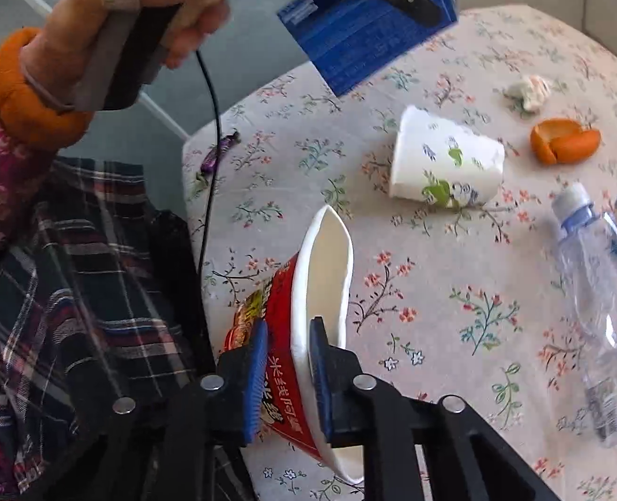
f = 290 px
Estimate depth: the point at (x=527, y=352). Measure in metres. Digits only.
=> 0.142
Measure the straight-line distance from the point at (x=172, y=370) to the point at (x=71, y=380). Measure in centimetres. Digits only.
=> 8.0
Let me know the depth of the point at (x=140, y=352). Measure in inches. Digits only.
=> 6.9
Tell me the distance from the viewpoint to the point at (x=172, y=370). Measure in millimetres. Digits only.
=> 187
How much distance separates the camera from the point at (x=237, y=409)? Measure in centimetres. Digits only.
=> 6.8
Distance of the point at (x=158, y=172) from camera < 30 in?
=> Yes
